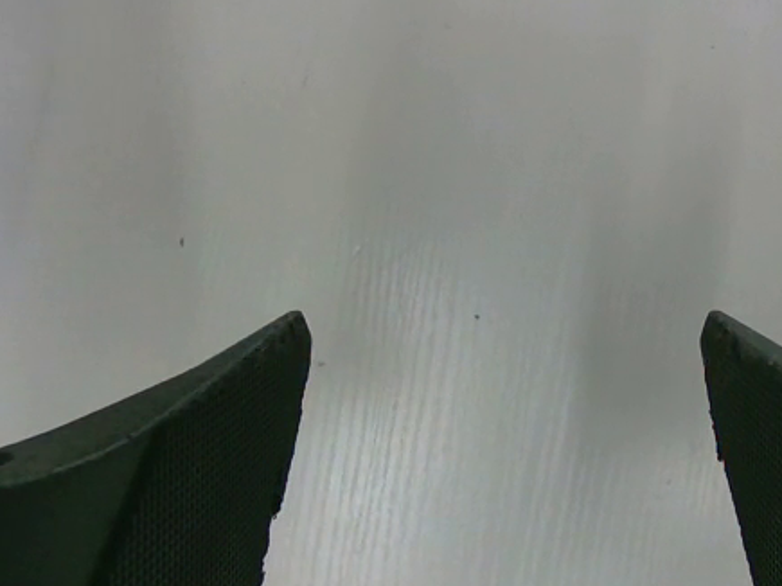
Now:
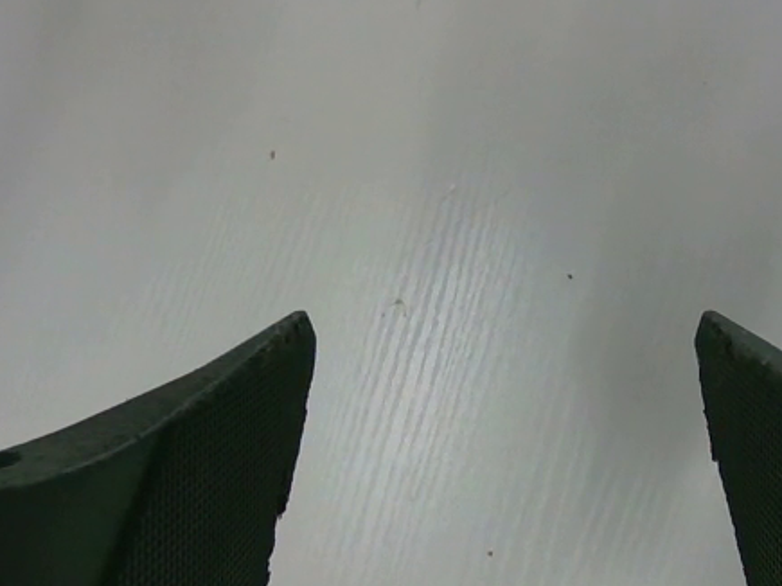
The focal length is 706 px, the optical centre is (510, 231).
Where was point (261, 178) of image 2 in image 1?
[173, 265]
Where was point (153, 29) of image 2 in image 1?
[49, 136]
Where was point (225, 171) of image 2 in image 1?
[137, 263]
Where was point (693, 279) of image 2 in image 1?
[588, 301]
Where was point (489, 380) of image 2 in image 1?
[416, 424]
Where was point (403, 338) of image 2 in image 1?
[330, 398]
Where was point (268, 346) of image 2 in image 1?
on the gripper
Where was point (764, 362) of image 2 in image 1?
on the gripper
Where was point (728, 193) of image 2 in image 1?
[608, 219]
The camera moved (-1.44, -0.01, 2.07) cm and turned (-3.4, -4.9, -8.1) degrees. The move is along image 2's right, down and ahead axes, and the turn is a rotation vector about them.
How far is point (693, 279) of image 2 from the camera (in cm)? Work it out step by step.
Match in image 1: (588, 301)
Lens distortion: small
Without the rotation = (588, 301) rotated by (3.4, 4.9, 8.1) degrees = (641, 274)
Shift in x = 641 − 693 = -52 px
Pixels from centre = 641 − 510 = 131 px
Depth = (focal length × move right − pixels from centre × move ahead) ÷ shift = (706 × (-1.44) − 131 × 2.07) ÷ (-52) = (-1016.64 − 271.17) ÷ (-52) = -1287.81 ÷ (-52) = 24.8 cm
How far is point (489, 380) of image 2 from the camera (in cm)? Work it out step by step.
Match in image 1: (416, 424)
Lens distortion: small
Without the rotation = (416, 424) rotated by (3.4, 4.9, 8.1) degrees = (455, 368)
Shift in x = 455 − 489 = -34 px
Pixels from centre = 455 − 510 = -55 px
Depth = (focal length × move right − pixels from centre × move ahead) ÷ shift = (706 × (-1.44) − (-55) × 2.07) ÷ (-34) = (-1016.64 − (-113.85)) ÷ (-34) = -902.79 ÷ (-34) = 26.6 cm
